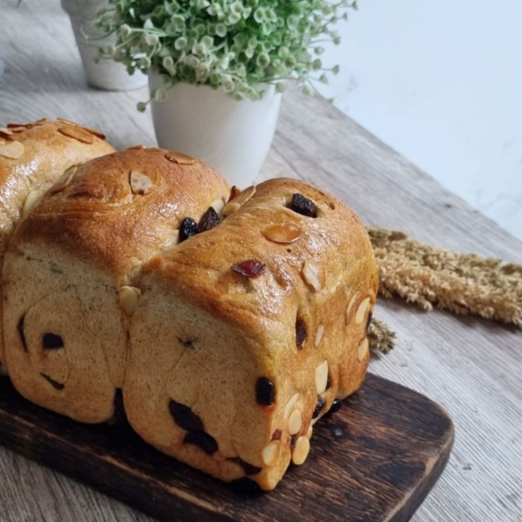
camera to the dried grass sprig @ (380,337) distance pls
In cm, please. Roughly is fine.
59 cm from the camera.
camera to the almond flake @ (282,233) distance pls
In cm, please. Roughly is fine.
47 cm from the camera.
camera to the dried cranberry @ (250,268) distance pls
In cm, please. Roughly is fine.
45 cm from the camera.
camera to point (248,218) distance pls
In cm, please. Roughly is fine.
48 cm from the camera.
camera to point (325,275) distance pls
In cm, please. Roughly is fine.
47 cm from the camera.
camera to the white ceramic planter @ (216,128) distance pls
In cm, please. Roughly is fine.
69 cm from the camera.
